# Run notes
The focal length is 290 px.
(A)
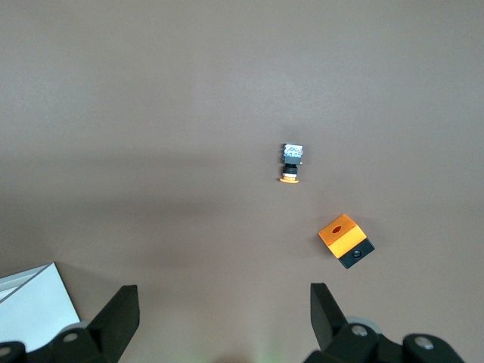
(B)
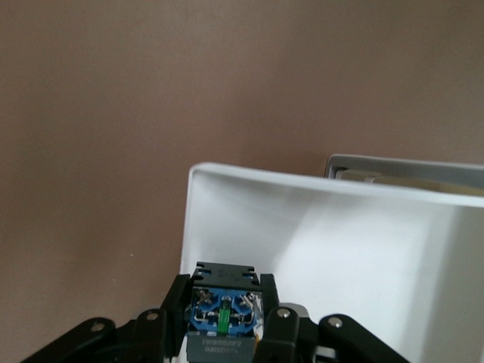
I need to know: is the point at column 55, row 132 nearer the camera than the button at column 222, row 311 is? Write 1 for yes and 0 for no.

0

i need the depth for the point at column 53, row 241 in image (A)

63.5 centimeters

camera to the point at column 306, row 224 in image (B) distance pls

19.4 centimeters

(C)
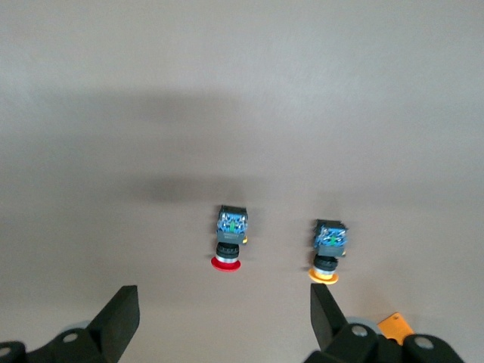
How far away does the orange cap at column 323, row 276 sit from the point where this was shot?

37.3 centimeters

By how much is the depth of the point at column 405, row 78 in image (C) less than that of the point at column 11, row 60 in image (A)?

22.9 centimeters

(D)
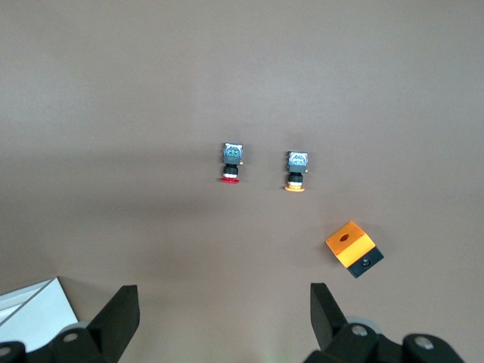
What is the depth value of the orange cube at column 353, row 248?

55.2 centimeters

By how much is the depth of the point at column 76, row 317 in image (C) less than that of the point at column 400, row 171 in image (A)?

20.0 centimeters

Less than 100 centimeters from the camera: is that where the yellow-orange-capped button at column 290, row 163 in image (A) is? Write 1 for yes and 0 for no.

1

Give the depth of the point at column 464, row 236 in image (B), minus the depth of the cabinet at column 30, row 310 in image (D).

-33.2 centimeters

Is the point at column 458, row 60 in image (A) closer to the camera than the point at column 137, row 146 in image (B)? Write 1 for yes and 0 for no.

0

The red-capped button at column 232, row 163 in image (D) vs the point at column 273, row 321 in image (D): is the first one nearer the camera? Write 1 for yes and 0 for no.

1

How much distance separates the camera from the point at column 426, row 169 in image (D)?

59.7 centimeters

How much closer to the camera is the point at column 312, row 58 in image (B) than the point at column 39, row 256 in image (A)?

31.6 centimeters

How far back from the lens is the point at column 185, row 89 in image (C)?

32.7 centimeters

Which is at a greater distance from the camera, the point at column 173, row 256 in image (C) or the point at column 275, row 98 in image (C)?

the point at column 173, row 256 in image (C)

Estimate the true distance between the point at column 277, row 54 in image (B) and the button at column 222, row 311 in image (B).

27.4 centimeters

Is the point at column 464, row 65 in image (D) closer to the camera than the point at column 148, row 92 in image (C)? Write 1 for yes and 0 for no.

0

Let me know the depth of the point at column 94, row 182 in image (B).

30.9 centimeters

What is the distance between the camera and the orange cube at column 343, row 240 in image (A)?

56.6 centimeters

